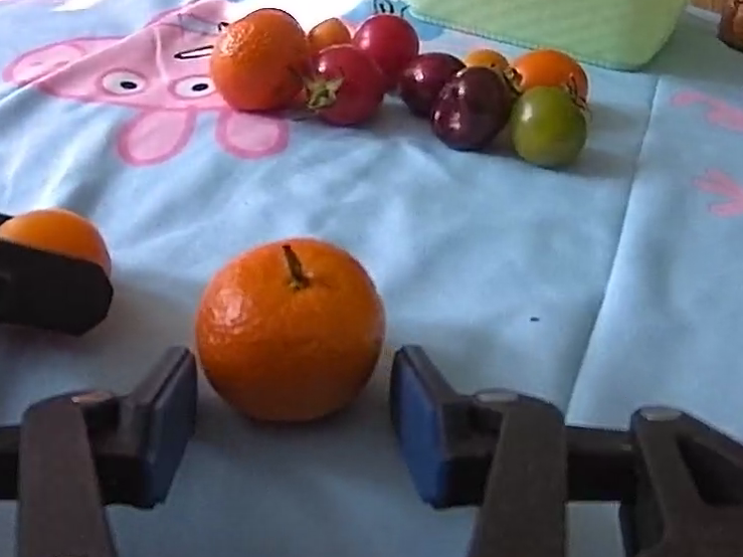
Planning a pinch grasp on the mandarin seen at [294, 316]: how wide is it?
Approx. 4 centimeters
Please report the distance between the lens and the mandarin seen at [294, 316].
Approx. 14 centimeters
